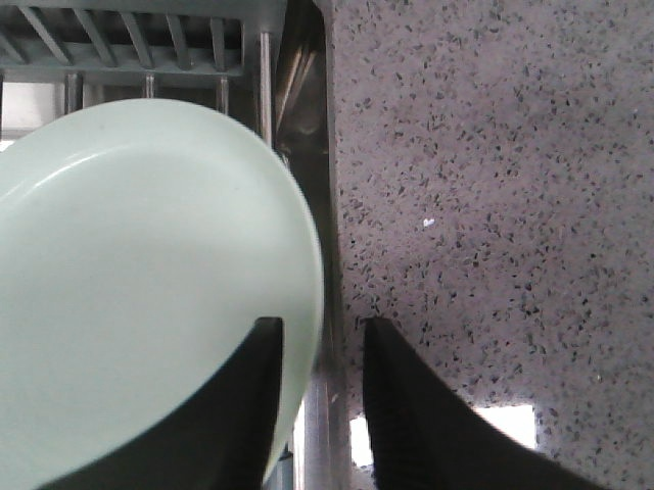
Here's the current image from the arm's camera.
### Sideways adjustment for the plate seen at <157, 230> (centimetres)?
Maybe 6.9cm to the left.

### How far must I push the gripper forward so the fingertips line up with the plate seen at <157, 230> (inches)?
Roughly 3.6in ahead of the tips.

